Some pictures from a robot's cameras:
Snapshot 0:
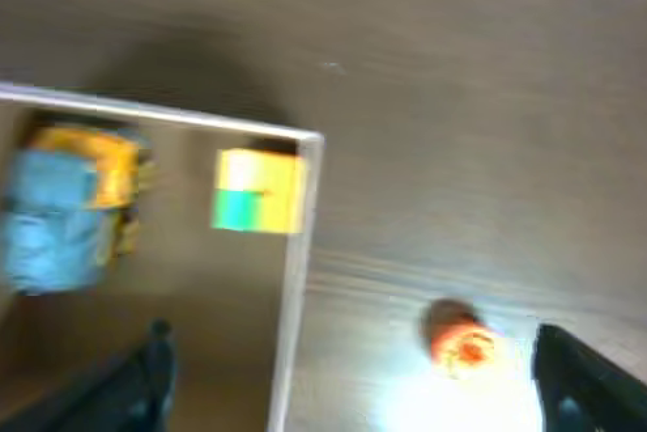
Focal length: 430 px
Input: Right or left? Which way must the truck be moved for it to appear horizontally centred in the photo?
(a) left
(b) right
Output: (b) right
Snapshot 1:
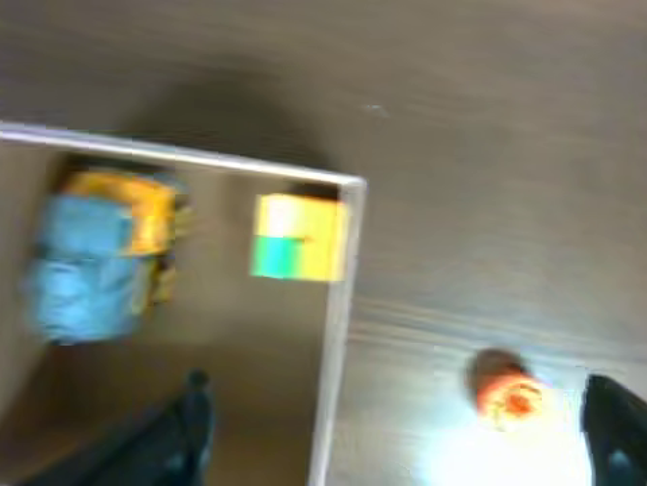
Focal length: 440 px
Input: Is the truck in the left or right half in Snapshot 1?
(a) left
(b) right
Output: (a) left
